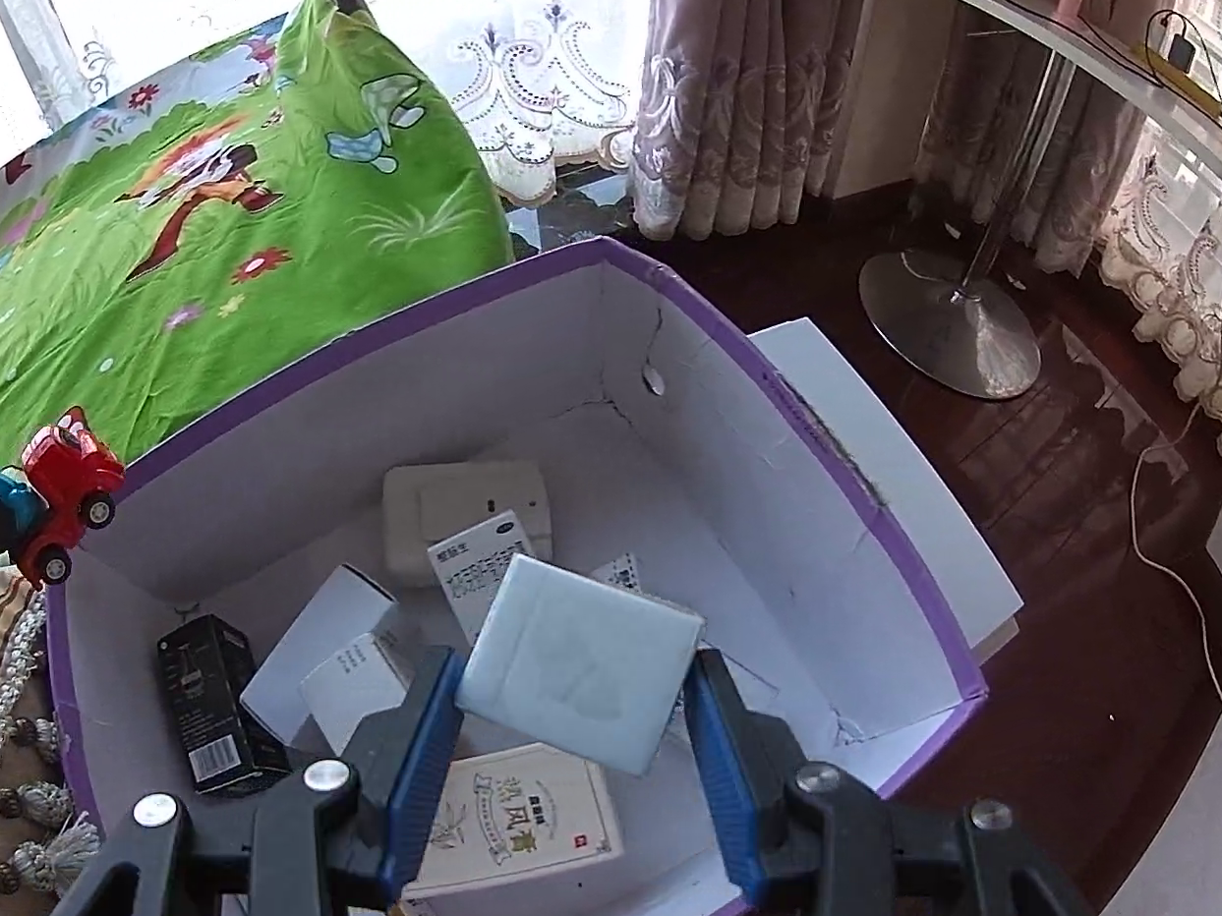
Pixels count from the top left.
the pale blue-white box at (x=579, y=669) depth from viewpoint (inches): 4.4
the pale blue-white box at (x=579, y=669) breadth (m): 0.039
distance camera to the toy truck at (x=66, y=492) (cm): 14.3
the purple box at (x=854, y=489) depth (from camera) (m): 0.190
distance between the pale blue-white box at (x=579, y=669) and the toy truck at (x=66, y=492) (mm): 172
